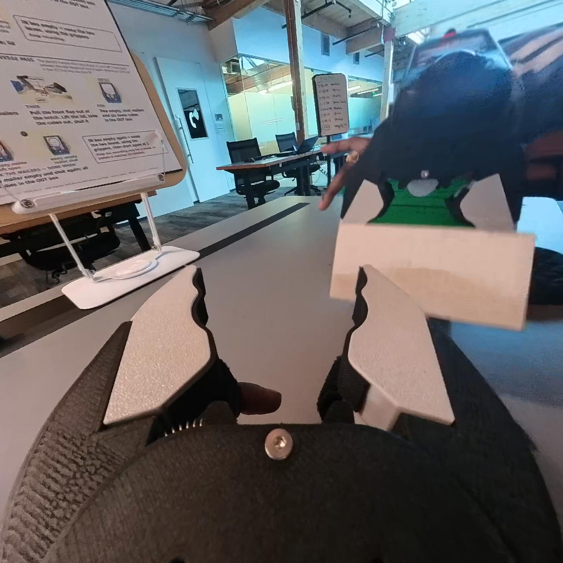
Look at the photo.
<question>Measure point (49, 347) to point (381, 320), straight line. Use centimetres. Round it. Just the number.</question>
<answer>41</answer>
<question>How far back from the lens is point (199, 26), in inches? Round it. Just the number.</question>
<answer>171</answer>
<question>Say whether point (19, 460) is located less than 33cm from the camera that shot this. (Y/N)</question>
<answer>Y</answer>
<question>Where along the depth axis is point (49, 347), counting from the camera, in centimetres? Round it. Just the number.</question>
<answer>30</answer>
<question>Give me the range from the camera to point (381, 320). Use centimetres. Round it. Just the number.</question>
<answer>9</answer>
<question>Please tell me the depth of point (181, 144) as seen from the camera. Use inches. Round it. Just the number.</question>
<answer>180</answer>
